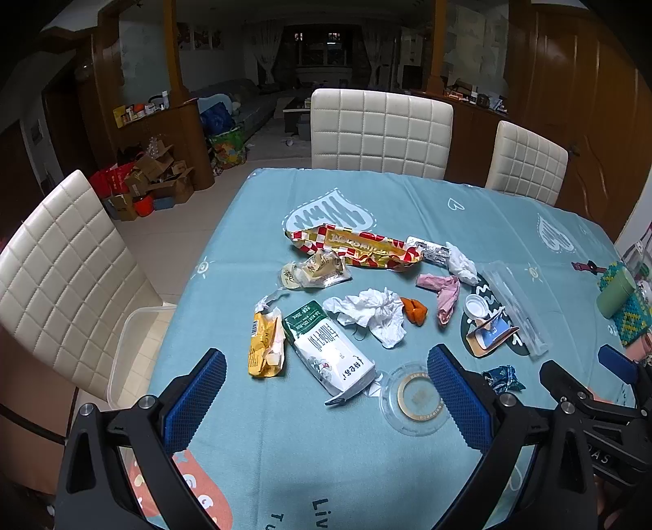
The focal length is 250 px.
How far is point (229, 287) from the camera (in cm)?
34.5
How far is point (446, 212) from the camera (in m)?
0.476
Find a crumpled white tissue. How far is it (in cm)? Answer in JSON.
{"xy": [373, 312], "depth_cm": 28.5}
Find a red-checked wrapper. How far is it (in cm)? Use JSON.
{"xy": [359, 247], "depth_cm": 38.2}
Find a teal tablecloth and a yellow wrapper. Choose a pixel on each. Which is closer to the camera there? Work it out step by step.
Teal tablecloth: pixel (408, 192), depth ≈ 52.2 cm
Yellow wrapper: pixel (265, 347), depth ≈ 26.6 cm
Depths: 26.6 < 52.2
Closer: yellow wrapper
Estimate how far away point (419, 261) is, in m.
0.352
